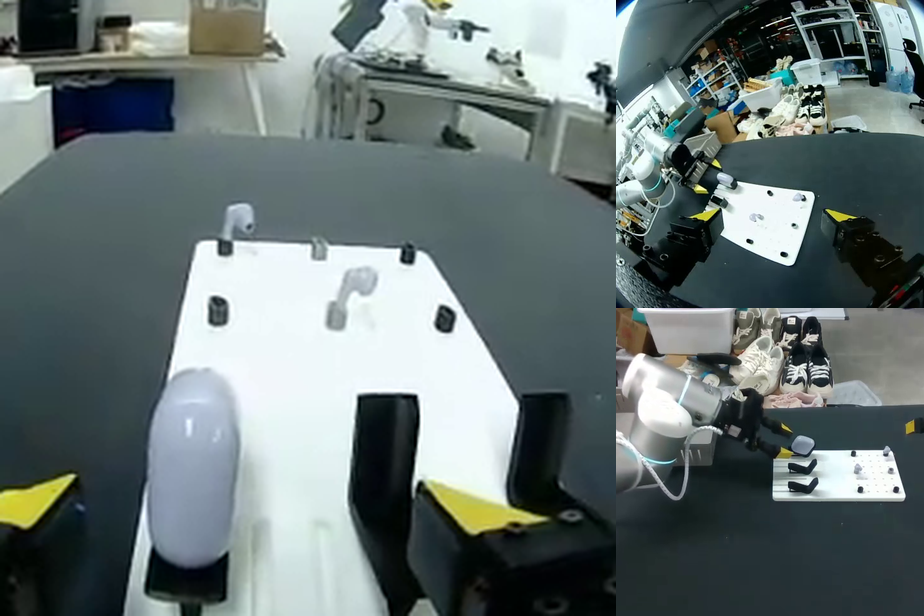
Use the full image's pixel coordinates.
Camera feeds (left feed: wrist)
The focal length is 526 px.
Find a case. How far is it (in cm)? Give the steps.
Location: (189, 468)
Edges: (146, 465), (235, 470)
Apparent size = sqrt((235 - 146)**2 + (470 - 465)**2) = 89 px
Actual size ~ 2.2 cm
Distance from the camera = focal length * actual size / apparent size = 526 * 2.2 / 89 = 13.0 cm
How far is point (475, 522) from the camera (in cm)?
8.1
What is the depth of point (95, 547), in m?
0.157
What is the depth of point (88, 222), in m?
0.396
